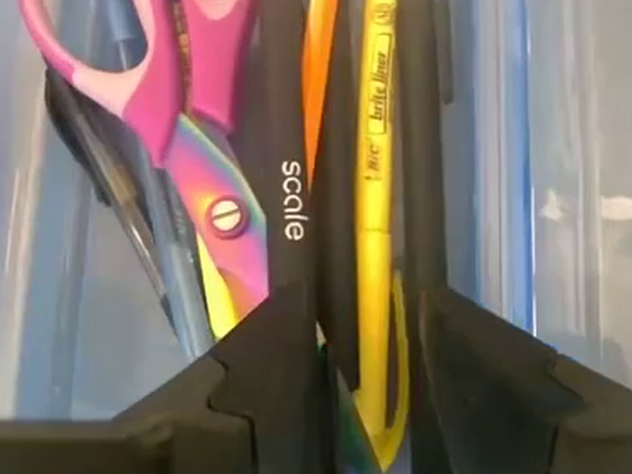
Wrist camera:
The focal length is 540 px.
Input: Relative to the gripper, where exactly is the scissors seen at (x=167, y=79): left/right, above/below, ahead/behind?
Output: Left: 4.7 centimeters, then up: 4.3 centimeters, then forward: 4.2 centimeters.
Input: Give the along-axis distance from the fingertip plane to the black pen seen at (x=338, y=179).
Output: ~2.8 centimeters.
Input: In the tool frame, what's the up-or-down component of the offset to the black pen seen at (x=338, y=179) from the tool axis?
Output: Up: 2.2 centimeters.
Input: State the lateral offset of the black pen seen at (x=338, y=179) with respect to the gripper tips.
Output: Left: 0.5 centimeters.
